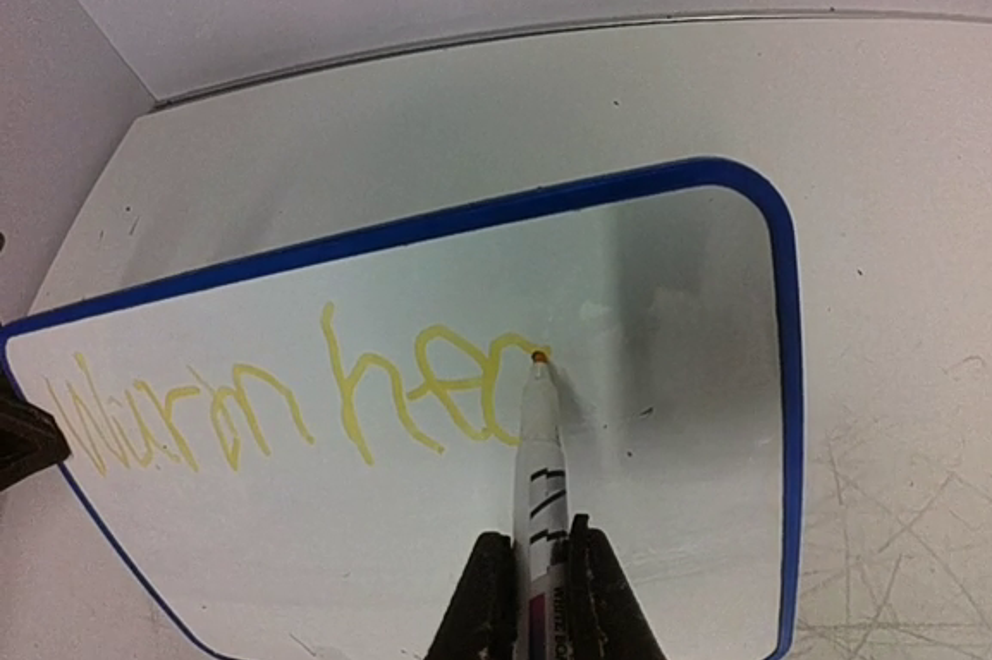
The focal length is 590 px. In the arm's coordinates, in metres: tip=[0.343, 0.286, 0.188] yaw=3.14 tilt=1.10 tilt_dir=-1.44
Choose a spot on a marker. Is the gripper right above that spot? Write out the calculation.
Marker: pixel (540, 531)
Where the gripper would land: (622, 586)
Error right in the image ≈ 0.000 m
Error up in the image ≈ 0.003 m
Image right, in the arm's axes = (cos(yaw), sin(yaw)) = (cos(3.14), sin(3.14)) = (-1.000, 0.002)
Image up, in the arm's axes = (-sin(yaw), cos(yaw)) = (-0.002, -1.000)
Move = error right * image right + error up * image up = 0.000 * (-1.000, 0.002) + 0.003 * (-0.002, -1.000) = (0.000, -0.003) m
Target = tip + move = (0.343, 0.286) + (0.000, -0.003) = (0.343, 0.283) m
Distance to move = sqrt(0.000^2 + (-0.003)^2) = 0.003 m
Lined up (within 0.02 m)? 0.003 < 0.02, so yes
